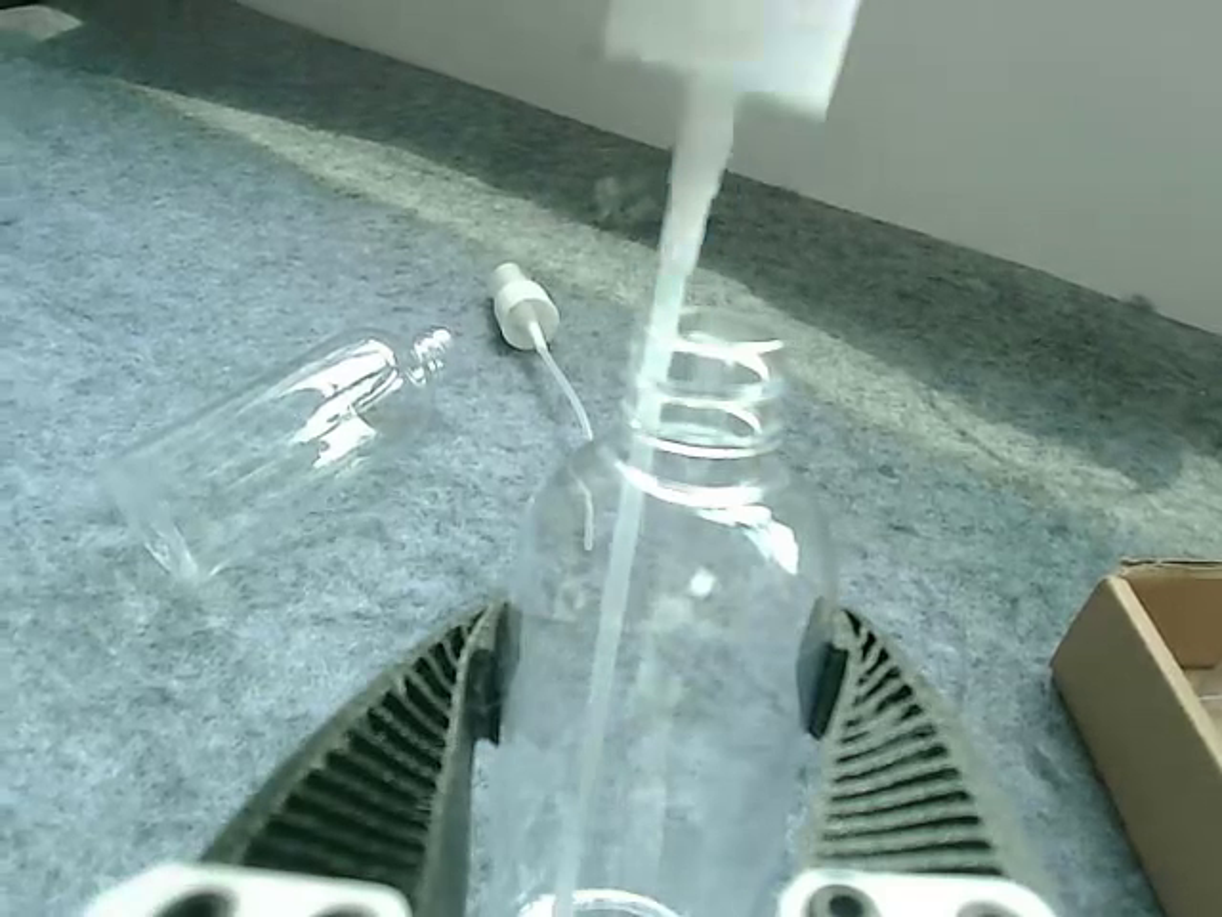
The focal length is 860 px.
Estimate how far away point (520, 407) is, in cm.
31.2
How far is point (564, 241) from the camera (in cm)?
40.3
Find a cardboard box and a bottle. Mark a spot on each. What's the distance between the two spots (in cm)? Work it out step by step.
Cardboard box: pixel (1138, 658), depth ≈ 20.8 cm
Bottle: pixel (646, 774), depth ≈ 12.1 cm
Offset across the image ≈ 12.0 cm
Depth offset = 20.8 − 12.1 = 8.7 cm
Total distance = √(offset across the image² + depth offset²) = √(12.0² + 8.7²) = 14.8 cm
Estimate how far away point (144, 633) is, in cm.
22.9
